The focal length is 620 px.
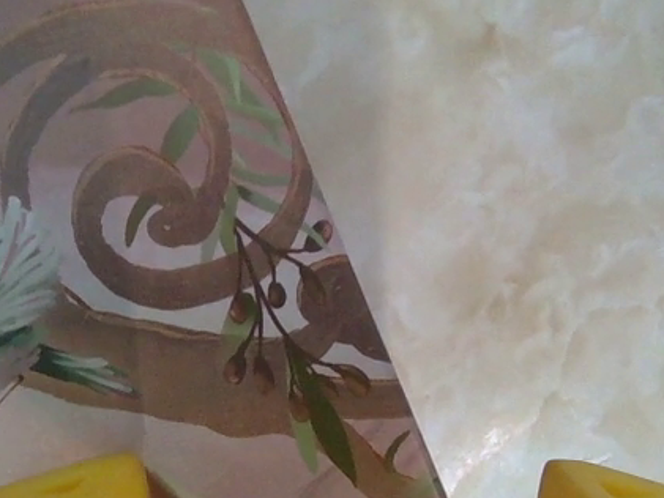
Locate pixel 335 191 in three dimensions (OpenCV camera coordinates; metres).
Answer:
(0.001, -0.018, 0.196)

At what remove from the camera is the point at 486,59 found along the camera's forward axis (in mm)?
212

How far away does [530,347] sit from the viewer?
0.697 feet

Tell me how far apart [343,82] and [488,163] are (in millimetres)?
56

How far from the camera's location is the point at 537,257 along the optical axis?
21.5 cm

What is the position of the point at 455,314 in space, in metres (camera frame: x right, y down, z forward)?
(0.041, 0.022, 0.205)

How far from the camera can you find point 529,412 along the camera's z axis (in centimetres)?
21.2

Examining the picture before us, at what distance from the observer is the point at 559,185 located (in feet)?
0.71

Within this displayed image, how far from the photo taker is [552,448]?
21.3 cm

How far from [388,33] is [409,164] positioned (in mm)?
43

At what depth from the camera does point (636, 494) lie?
0.263 feet

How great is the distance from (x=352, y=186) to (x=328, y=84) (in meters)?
0.03

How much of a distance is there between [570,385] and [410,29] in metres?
0.13

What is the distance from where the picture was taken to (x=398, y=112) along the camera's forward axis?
20.3 cm

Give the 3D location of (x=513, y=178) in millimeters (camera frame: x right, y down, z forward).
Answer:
(62, -24, 213)

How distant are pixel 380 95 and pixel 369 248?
5.0cm

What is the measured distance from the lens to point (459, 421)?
0.20m

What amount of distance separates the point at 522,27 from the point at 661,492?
177mm
